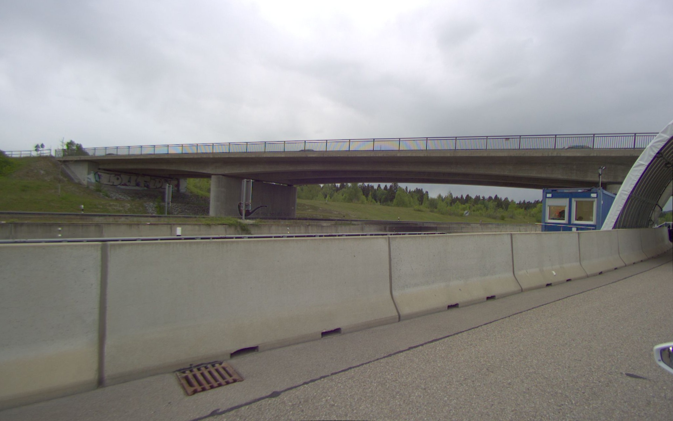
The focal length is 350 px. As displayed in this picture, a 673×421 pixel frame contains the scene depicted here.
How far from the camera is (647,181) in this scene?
15.3m

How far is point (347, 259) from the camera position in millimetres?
4656

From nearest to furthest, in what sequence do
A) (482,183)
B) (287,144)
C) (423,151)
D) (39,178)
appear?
(423,151)
(287,144)
(482,183)
(39,178)

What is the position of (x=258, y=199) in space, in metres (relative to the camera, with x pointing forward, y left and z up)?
(46.81, 10.86, 1.74)

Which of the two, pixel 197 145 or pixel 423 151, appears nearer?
pixel 423 151

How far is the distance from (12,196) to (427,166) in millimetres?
41331

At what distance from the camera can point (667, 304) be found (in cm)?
621

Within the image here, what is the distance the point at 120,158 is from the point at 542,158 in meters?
50.8

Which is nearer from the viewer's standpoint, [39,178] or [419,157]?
[419,157]

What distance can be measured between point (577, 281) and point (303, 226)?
70.3 ft

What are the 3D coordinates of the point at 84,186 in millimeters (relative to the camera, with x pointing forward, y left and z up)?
(49925, 36813, 3678)

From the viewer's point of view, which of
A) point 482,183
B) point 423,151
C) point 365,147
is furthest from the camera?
point 482,183

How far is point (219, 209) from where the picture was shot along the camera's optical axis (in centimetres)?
4297

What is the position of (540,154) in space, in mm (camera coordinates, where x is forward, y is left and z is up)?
(27632, -16101, 4502)

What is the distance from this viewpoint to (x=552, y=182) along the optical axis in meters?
33.5

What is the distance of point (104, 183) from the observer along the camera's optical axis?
5050cm

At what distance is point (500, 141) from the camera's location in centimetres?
2893

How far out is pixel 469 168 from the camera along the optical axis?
104ft

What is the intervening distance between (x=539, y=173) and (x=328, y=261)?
30.6m

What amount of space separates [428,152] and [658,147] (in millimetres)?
18300

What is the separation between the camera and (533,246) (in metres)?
7.71

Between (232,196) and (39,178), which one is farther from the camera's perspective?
(39,178)

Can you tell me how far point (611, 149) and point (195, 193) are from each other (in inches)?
2311
